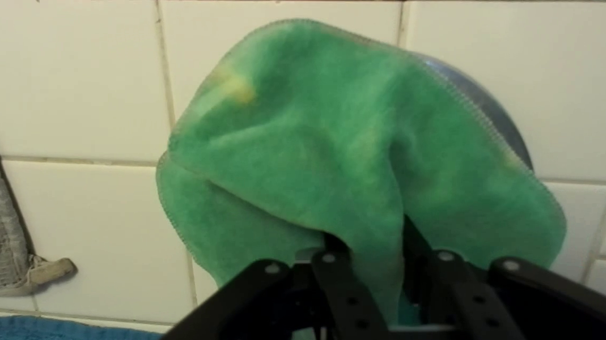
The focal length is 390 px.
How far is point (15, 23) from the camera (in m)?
0.189
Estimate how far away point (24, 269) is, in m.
0.235
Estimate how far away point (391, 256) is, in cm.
14.9
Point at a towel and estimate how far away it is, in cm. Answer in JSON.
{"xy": [331, 141], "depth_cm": 14.4}
